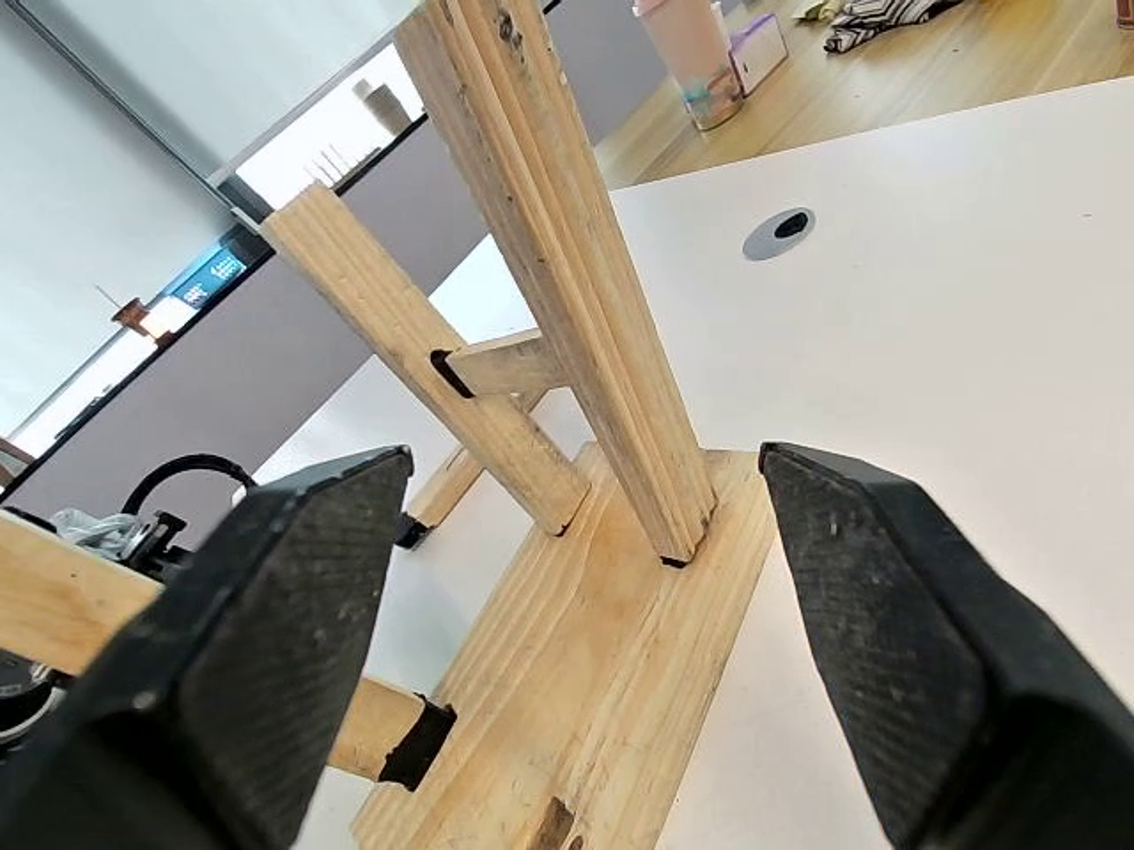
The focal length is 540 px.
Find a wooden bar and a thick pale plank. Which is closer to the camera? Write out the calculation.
Wooden bar: pixel (482, 62), depth ≈ 12.8 cm
Thick pale plank: pixel (312, 231), depth ≈ 25.1 cm
Depths: 12.8 < 25.1
Closer: wooden bar
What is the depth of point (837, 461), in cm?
8.3
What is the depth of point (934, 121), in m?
0.379
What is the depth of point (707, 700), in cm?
20.6
